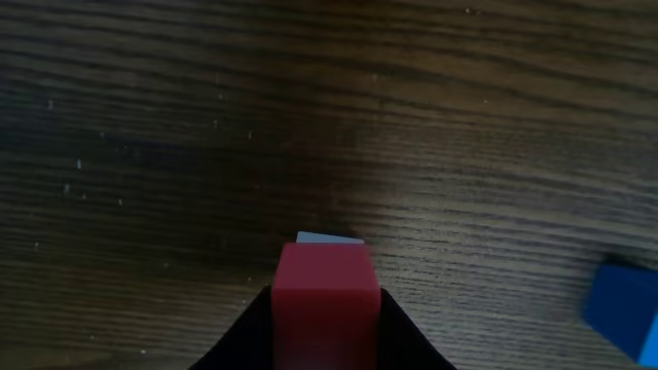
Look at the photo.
Q: In this picture, how far from the camera is the point at (323, 200)? [cm] Reply in plain English.
A: The scene depth at the point at (323, 200) is 12.8 cm.
Q: In this picture, how far from the camera is the point at (438, 253)? [cm] Reply in plain English.
A: The scene depth at the point at (438, 253) is 13.3 cm.
Q: In this picture, how far from the camera is the point at (56, 354)? [cm] Reply in plain English.
A: The scene depth at the point at (56, 354) is 14.0 cm.
Q: In this picture, how far from the camera is the point at (185, 213)? [cm] Reply in plain English.
A: The scene depth at the point at (185, 213) is 12.9 cm.
